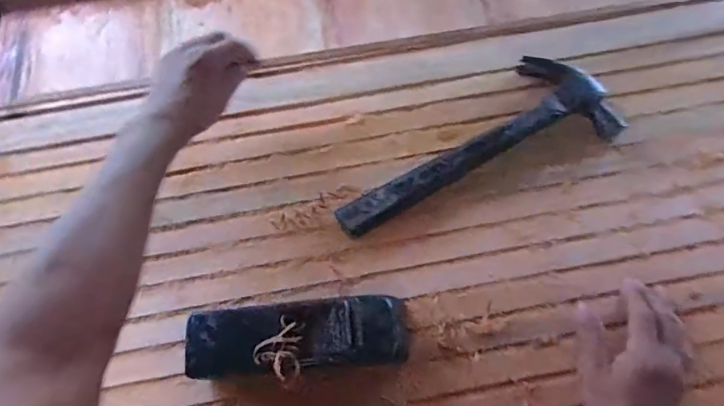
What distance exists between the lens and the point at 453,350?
0.46 metres

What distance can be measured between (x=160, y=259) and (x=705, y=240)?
1.874ft

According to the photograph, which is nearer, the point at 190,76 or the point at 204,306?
the point at 190,76

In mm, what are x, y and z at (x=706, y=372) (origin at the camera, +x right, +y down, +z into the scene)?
(320, 157, 437)

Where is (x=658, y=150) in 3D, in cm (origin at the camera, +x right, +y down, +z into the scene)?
(33.4, -5.9, 53.1)

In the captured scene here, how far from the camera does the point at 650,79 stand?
1.811 ft

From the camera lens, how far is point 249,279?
19.39 inches

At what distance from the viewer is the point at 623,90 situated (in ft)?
1.80

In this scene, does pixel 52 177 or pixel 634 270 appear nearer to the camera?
pixel 634 270

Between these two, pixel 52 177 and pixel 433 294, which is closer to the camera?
pixel 433 294

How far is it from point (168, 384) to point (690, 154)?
23.92 inches

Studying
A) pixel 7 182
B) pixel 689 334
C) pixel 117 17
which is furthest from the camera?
pixel 117 17

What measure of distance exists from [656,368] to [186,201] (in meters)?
0.47

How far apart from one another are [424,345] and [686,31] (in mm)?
496

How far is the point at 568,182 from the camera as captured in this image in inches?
20.44

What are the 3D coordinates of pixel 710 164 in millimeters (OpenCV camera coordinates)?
(388, -43, 524)

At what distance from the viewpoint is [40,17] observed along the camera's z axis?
626mm

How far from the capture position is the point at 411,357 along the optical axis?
44.9 cm

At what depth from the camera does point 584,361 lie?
16.88 inches

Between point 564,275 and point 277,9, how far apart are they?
48.6 cm

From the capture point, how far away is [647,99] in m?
0.54

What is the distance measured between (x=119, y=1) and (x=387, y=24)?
1.209ft

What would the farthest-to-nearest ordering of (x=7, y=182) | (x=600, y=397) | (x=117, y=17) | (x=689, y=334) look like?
(x=117, y=17), (x=7, y=182), (x=689, y=334), (x=600, y=397)
